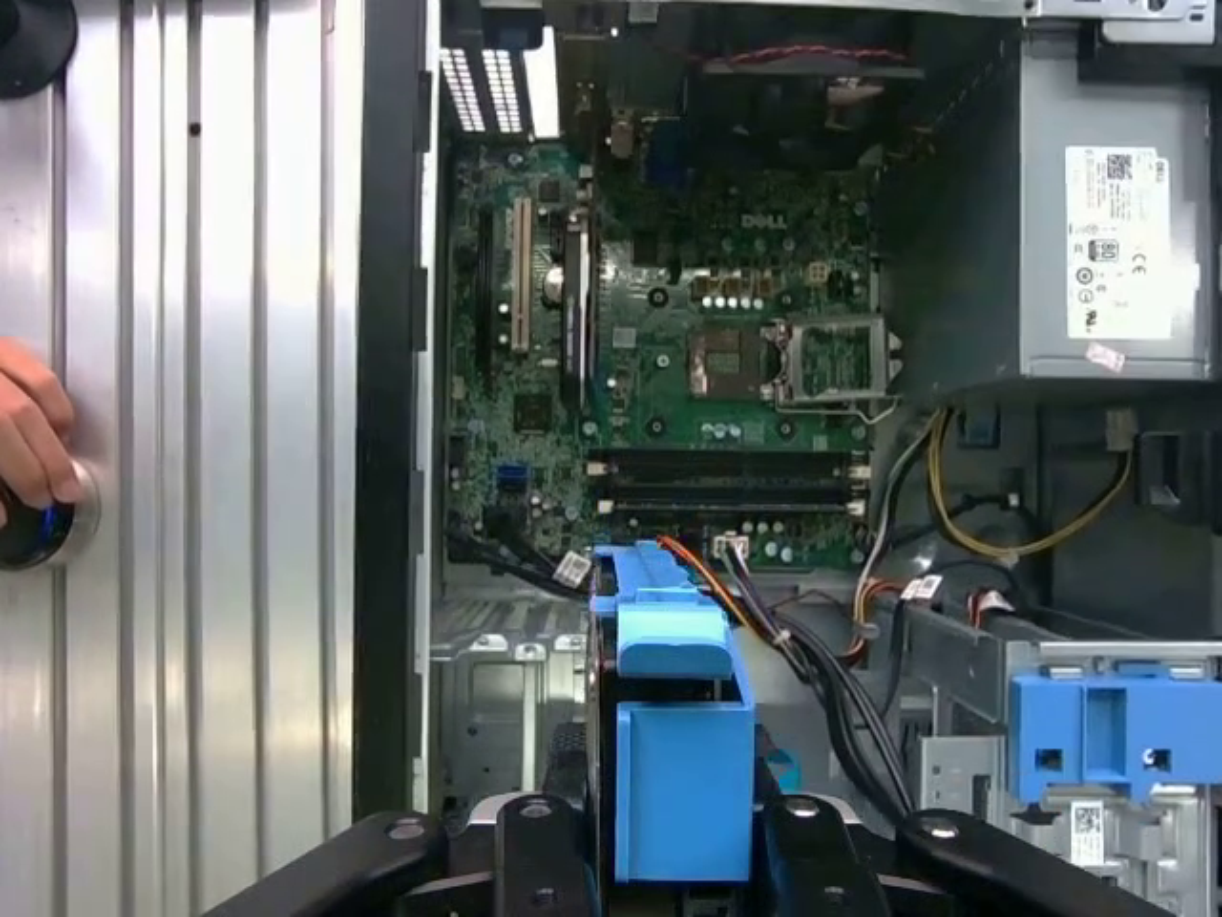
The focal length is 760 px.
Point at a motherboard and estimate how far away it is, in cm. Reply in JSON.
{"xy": [669, 344], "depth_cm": 43.9}
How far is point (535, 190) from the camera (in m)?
0.437
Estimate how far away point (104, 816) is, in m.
0.444
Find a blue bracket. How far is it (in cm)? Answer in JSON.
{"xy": [1131, 730], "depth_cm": 28.7}
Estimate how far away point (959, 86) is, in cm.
33.8
